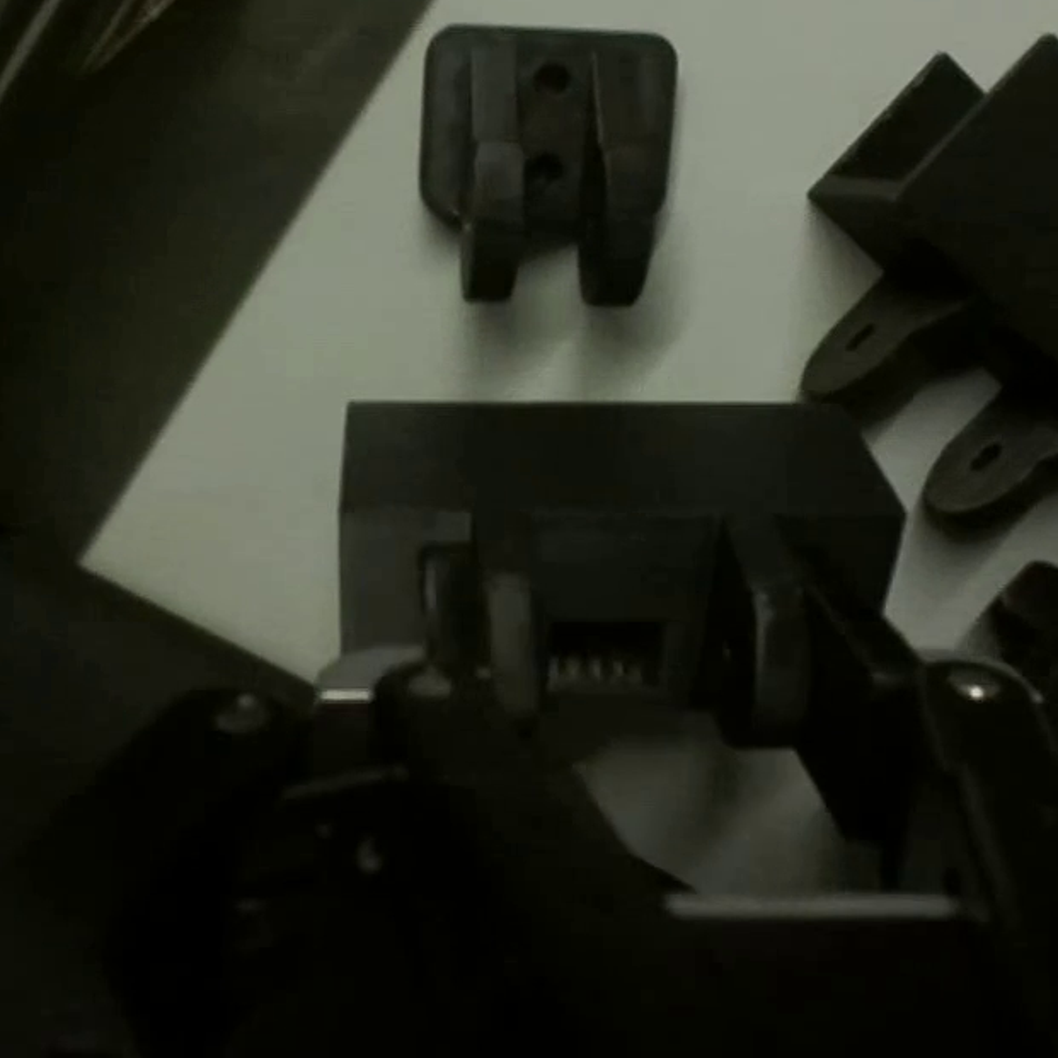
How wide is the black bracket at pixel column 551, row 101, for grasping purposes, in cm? About 3.8 centimetres.
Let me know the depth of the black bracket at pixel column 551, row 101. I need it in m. That's 0.194 metres.
